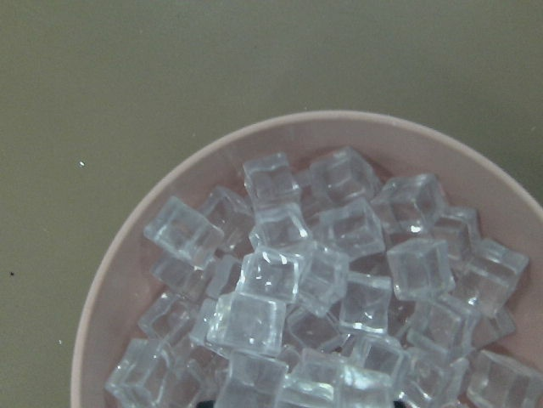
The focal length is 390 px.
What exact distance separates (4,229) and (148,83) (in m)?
0.134

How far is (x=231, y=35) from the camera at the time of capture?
27.6 centimetres

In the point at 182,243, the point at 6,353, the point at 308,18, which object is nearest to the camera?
the point at 182,243

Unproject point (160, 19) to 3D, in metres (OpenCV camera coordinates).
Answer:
(-0.079, -0.133, 0.281)

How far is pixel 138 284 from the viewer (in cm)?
17.1

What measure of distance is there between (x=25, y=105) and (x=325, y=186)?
0.223 metres

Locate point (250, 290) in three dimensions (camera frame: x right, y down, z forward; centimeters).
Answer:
(-0.9, 3.7, 17.5)

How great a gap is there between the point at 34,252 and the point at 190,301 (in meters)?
0.137

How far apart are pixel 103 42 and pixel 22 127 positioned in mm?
81

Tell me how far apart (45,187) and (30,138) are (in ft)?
0.121

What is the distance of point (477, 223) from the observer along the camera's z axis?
175mm

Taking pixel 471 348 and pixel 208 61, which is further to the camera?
pixel 208 61

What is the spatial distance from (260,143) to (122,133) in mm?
141

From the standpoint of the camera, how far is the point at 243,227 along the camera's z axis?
0.594 feet

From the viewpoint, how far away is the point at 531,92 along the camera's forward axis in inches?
10.27

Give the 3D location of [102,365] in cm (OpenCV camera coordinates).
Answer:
(-7.0, 6.5, 16.2)

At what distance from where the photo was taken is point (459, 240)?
0.578 feet

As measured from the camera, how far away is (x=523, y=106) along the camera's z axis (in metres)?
0.259

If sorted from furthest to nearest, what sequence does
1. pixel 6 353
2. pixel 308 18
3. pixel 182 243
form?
1. pixel 308 18
2. pixel 6 353
3. pixel 182 243

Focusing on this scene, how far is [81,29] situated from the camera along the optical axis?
28.1cm

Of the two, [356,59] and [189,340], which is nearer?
[189,340]

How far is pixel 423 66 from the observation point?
26.7cm

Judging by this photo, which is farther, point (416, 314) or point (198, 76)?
point (198, 76)
